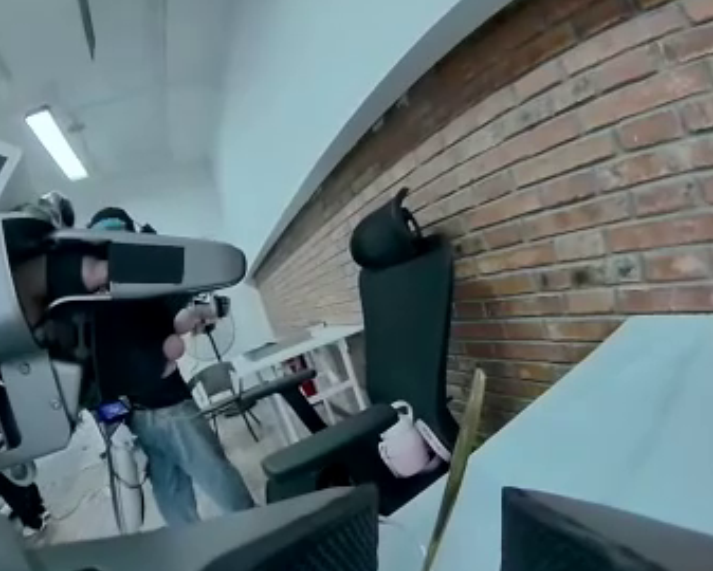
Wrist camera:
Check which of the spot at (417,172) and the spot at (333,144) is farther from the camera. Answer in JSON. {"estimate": "spot at (333,144)"}
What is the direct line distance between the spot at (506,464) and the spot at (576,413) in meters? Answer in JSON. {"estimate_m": 0.106}
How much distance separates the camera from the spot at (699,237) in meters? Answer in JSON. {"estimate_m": 0.321}
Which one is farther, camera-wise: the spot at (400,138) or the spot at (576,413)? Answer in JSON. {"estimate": "spot at (400,138)"}
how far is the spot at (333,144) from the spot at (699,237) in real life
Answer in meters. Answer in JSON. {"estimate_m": 1.040}
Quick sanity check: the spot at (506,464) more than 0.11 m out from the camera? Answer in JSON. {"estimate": true}
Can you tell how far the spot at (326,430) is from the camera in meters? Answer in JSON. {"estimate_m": 0.516}
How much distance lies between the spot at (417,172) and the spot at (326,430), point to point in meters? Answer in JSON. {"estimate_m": 0.742}
